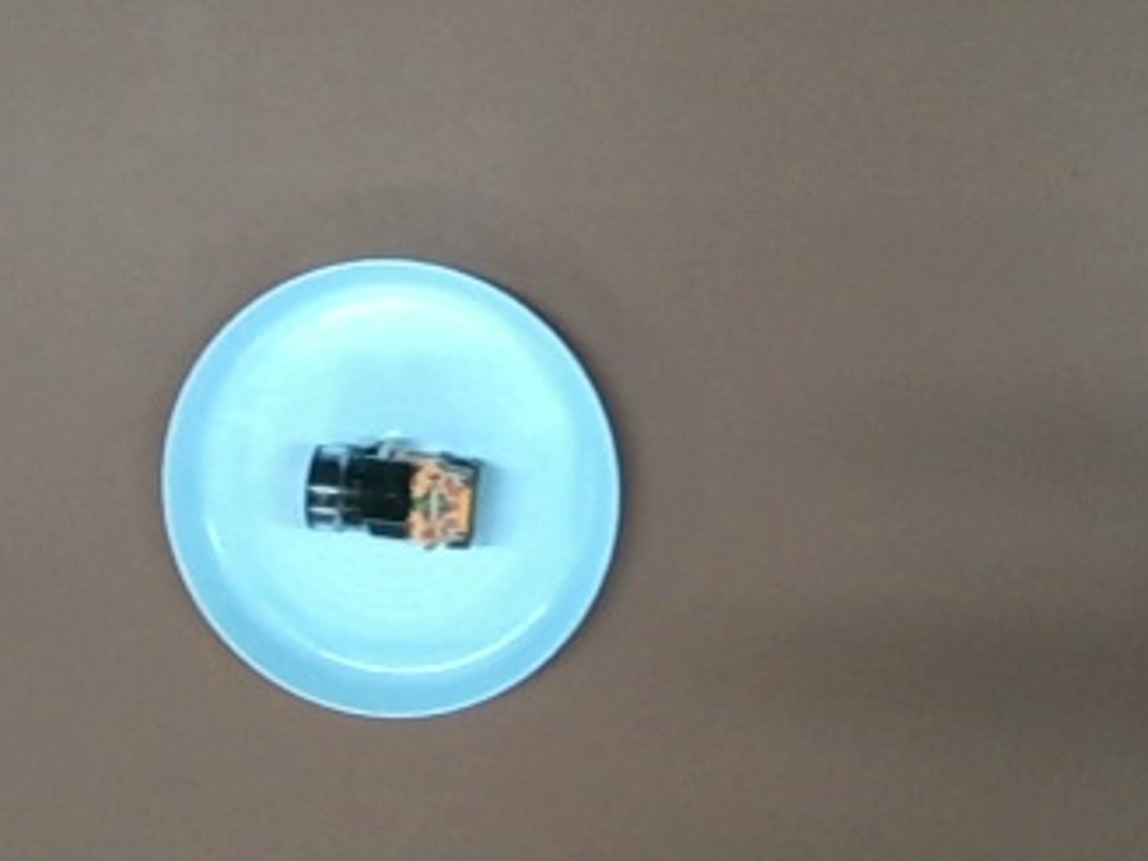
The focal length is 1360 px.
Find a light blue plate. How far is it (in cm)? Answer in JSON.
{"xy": [372, 351], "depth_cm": 54.5}
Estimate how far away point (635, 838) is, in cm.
56.9
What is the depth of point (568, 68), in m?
0.526
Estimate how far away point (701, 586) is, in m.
0.550
